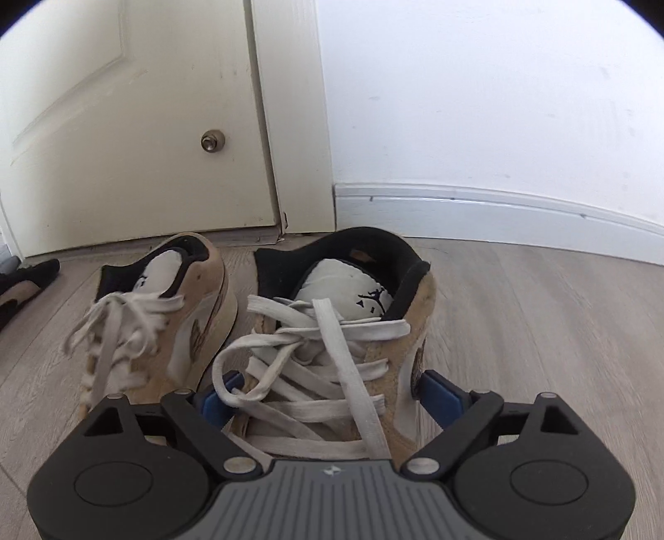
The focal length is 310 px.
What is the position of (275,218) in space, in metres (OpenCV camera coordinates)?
(-0.076, -0.104, 0.382)

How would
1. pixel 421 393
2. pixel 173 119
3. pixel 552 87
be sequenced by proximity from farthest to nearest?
pixel 173 119, pixel 552 87, pixel 421 393

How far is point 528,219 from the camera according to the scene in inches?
12.42

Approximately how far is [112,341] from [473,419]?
0.569 ft

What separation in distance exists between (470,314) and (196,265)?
225mm

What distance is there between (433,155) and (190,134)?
0.296 m

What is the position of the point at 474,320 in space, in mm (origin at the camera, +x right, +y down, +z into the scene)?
(123, 18, 249)

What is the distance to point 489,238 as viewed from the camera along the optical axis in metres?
0.343

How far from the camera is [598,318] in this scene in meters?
0.228

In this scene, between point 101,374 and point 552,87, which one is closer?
point 101,374

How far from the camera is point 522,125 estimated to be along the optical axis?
10.14 inches

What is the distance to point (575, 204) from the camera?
0.292 metres

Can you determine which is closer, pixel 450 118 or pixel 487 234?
pixel 450 118

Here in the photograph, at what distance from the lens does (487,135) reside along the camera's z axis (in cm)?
27.7

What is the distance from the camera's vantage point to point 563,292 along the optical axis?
26.4cm

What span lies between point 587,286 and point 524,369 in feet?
0.573

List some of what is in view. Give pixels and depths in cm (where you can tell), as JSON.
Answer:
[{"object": "door", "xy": [145, 125], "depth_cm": 30.9}, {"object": "tan sneaker", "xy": [345, 332]}]

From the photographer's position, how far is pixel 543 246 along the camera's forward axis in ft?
1.086
